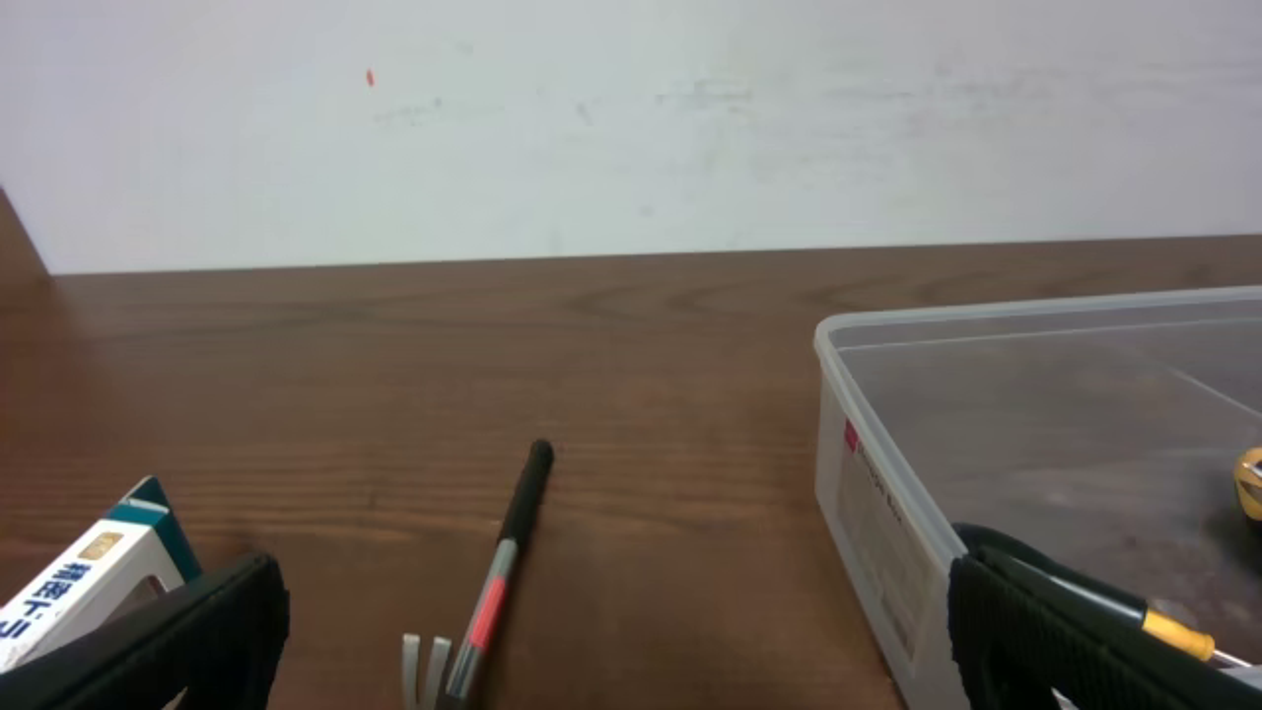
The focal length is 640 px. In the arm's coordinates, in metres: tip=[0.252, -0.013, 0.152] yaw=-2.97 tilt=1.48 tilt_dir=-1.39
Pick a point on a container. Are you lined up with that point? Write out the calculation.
Container: at (1050, 421)
Spot straight below the gripper: below the picture
Gap right in the picture ~ 0.232 m
Gap up in the picture ~ 0.226 m
Picture right, in the arm's axes = (cos(yaw), sin(yaw)) = (cos(-2.97), sin(-2.97)) = (-0.985, -0.171)
Picture up, in the arm's axes = (-sin(yaw), cos(yaw)) = (0.171, -0.985)
Move = gap right * picture right + gap up * picture up = 0.232 * (-0.985, -0.171) + 0.226 * (0.171, -0.985) = (-0.190, -0.262) m
Target = tip + move = (0.252, -0.013) + (-0.190, -0.262) = (0.062, -0.275) m
Distance to move = sqrt((-0.190)**2 + (-0.262)**2) = 0.324 m
Lined up (within 0.02 m)? 0.324 >= 0.02, so no
